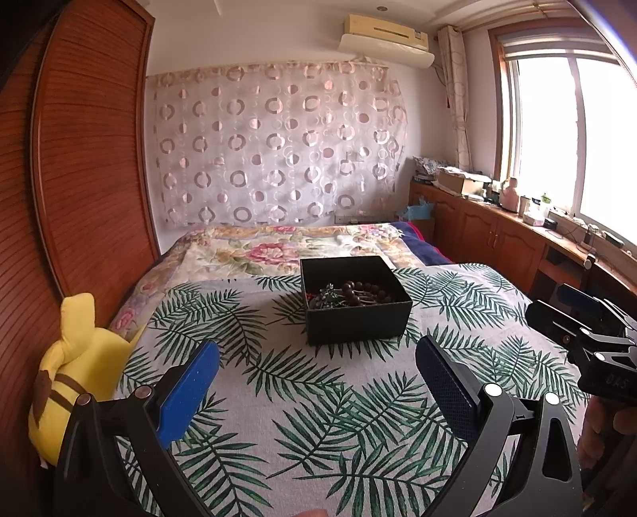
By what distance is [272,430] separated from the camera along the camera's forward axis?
19.0cm

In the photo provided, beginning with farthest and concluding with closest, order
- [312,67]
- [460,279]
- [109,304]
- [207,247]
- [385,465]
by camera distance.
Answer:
1. [312,67]
2. [207,247]
3. [109,304]
4. [460,279]
5. [385,465]

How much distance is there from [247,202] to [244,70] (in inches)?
47.63

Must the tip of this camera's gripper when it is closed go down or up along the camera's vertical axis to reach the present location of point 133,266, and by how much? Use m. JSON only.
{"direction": "up", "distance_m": 0.053}

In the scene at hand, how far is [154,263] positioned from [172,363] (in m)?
1.09

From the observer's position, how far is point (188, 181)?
1.83m

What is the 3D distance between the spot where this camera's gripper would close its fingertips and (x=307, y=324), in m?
0.14

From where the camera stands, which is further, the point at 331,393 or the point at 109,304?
the point at 109,304

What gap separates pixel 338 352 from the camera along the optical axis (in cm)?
28.3

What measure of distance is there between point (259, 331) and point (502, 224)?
1.54m

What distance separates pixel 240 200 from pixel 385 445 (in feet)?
6.97

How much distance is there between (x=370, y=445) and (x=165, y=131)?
2382 millimetres

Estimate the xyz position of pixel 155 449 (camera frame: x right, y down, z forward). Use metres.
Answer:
(-0.042, 0.046, 0.039)

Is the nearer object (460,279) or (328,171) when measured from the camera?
(460,279)

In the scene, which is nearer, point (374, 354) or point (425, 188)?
point (374, 354)

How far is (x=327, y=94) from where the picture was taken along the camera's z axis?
66.65 inches

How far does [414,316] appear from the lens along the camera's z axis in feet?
1.10

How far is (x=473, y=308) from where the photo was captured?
345 millimetres

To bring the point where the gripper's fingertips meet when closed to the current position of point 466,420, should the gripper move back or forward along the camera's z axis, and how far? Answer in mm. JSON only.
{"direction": "back", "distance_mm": 73}

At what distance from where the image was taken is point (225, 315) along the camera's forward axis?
0.34 m

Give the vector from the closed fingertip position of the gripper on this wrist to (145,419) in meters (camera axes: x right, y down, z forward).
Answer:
(-0.051, 0.009, -0.082)

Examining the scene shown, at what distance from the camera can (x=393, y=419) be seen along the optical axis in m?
0.20

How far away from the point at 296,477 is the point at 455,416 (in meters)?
0.16

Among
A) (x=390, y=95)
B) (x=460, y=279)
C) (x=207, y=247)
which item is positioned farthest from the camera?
(x=390, y=95)

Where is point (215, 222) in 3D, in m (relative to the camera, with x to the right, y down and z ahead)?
(-0.924, -0.432, 2.055)

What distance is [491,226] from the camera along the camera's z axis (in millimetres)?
1279

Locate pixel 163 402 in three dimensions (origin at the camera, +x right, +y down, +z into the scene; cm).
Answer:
(-5.1, 4.4, 6.0)
